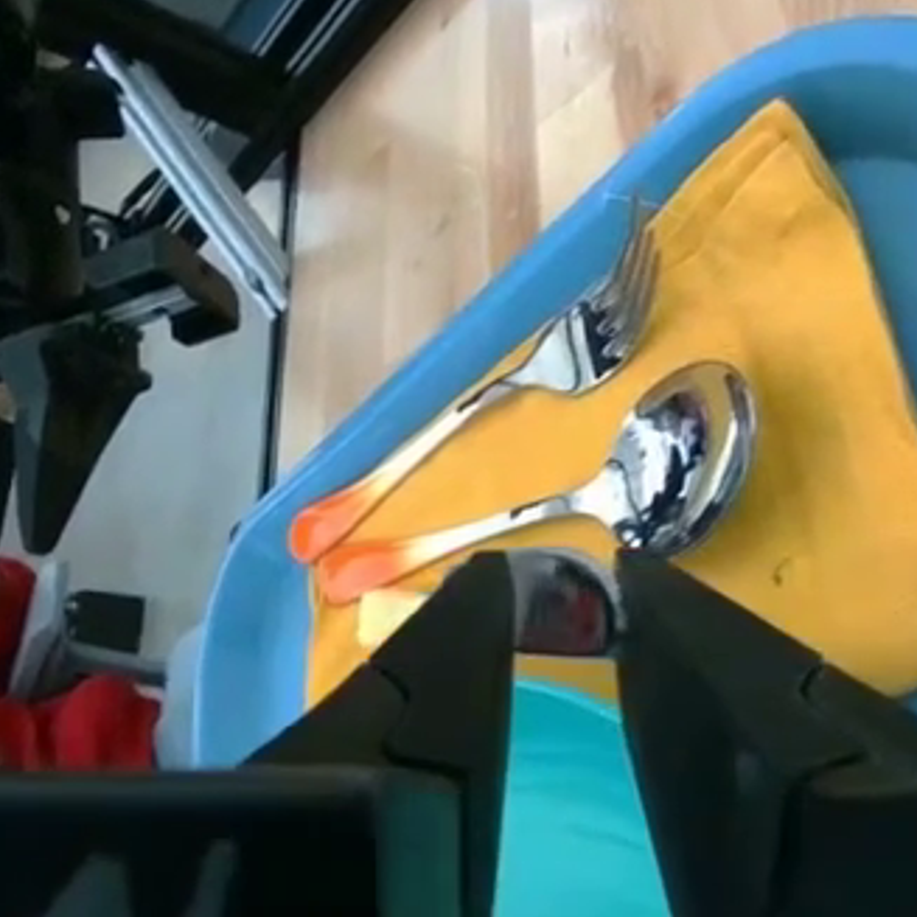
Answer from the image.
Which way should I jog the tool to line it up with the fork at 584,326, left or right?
Right
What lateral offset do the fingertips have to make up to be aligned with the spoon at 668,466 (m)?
0.030 m to the right
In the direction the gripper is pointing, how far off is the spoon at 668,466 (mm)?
76 mm
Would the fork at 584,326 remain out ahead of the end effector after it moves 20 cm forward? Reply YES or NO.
NO
